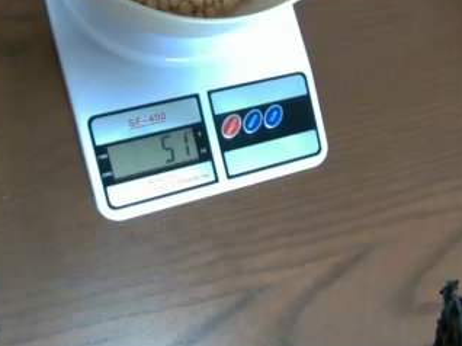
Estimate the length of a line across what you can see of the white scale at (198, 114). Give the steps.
True size ≈ 14.9 cm
Edges: (67, 85), (298, 27)
Size in pixels = √((298 − 67)² + (85 − 27)²) = 238 px
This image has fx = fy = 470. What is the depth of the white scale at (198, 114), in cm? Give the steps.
Distance = focal length × true size ÷ size in pixels = 470 × 14.9 ÷ 238 = 29.4 cm
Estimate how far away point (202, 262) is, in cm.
29.5
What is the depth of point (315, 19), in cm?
33.9
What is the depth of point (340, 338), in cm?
31.1
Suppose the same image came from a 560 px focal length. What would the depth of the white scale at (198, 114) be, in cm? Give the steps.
Distance = focal length × true size ÷ size in pixels = 560 × 14.9 ÷ 238 = 35.1 cm
